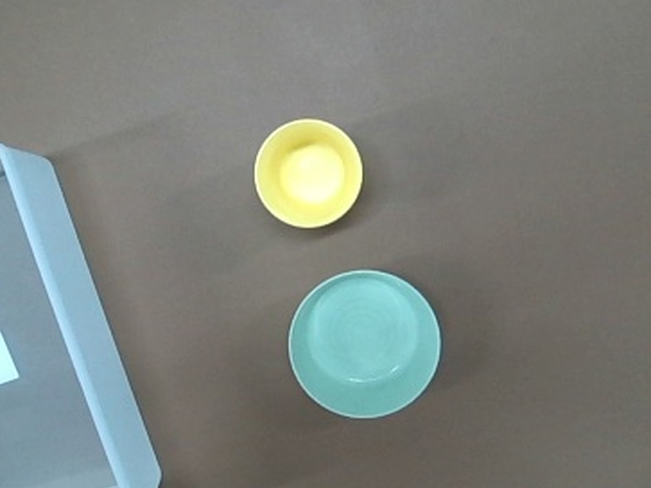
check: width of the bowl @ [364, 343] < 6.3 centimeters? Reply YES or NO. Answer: NO
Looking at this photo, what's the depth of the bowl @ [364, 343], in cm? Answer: 58.9 centimeters
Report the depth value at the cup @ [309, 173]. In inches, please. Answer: 22.1 inches
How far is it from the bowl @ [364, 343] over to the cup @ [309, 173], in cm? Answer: 15.1 centimeters
